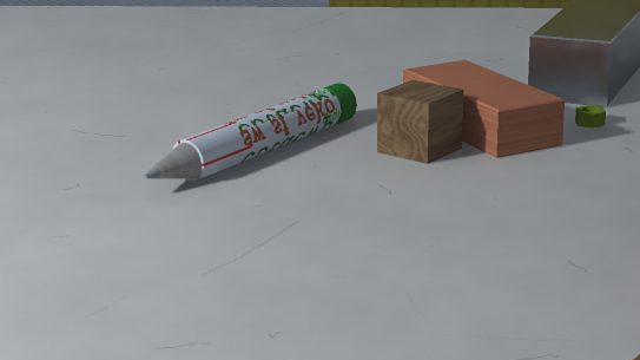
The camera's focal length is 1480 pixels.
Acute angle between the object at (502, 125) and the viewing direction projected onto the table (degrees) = 28
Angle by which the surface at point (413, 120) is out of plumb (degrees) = 0
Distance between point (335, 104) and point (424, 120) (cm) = 6.1
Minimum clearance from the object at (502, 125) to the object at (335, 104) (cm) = 2.7
